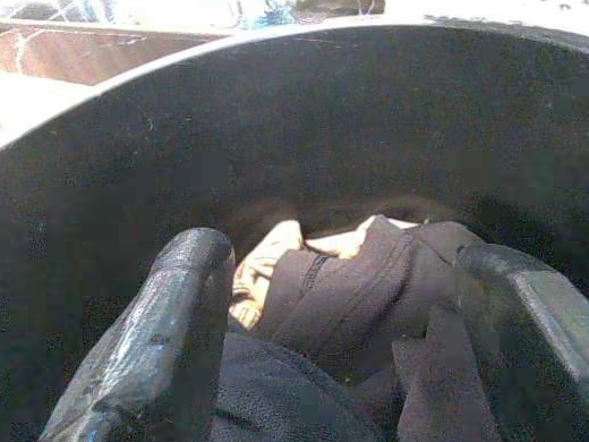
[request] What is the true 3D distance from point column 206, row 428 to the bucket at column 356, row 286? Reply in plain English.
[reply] The segment joining point column 206, row 428 and the bucket at column 356, row 286 has a length of 18.0 centimeters.
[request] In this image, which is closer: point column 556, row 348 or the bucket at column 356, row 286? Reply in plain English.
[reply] Weighing point column 556, row 348 against the bucket at column 356, row 286 for camera distance, the nearer is point column 556, row 348.
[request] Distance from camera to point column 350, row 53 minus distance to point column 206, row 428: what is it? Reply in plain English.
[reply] The additional distance from the camera to point column 350, row 53, beyond point column 206, row 428, is 15.7 centimeters.
